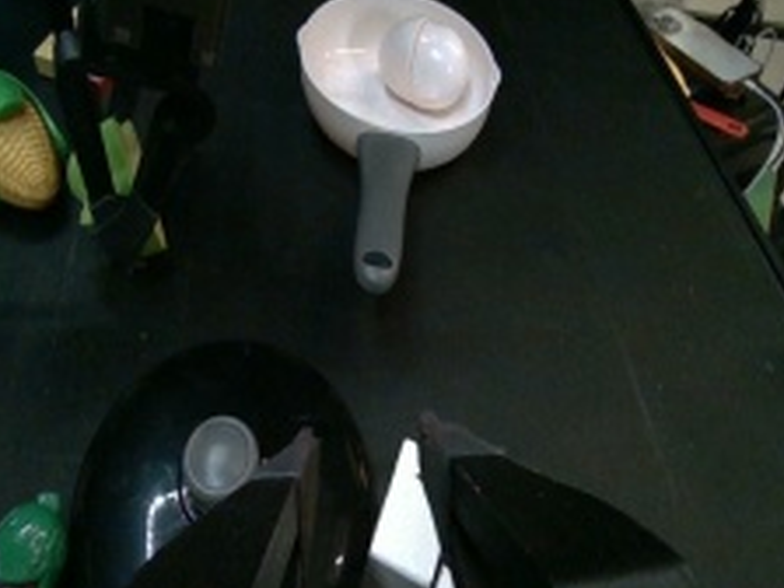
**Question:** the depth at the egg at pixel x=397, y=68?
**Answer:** About 32.3 centimetres

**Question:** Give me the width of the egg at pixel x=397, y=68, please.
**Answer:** About 5.0 centimetres

